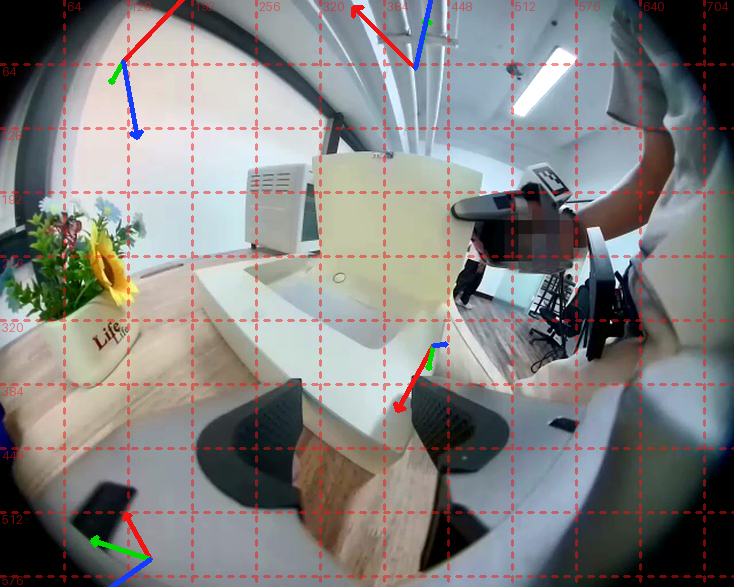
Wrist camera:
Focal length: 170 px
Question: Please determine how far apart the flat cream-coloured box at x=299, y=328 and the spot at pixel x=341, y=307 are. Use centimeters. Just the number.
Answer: 10.0

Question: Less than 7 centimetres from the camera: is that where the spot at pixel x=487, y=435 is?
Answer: Yes.

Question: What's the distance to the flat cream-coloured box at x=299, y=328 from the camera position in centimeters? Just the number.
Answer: 12.4

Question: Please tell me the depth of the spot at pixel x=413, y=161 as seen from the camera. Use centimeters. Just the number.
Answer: 21.1

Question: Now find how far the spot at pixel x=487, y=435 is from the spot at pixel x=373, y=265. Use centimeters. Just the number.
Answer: 28.9

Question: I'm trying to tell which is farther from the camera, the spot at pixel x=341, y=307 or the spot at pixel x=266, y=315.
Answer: spot at pixel x=341, y=307

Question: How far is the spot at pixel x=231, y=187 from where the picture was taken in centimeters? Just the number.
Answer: 66.1

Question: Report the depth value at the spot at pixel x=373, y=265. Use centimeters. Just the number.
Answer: 30.9

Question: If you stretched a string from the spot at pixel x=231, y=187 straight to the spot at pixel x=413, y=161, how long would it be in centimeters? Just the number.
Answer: 93.5

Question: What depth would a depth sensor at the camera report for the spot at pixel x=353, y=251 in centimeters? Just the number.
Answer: 31.4

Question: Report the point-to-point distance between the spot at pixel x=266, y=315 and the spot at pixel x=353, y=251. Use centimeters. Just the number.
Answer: 21.9

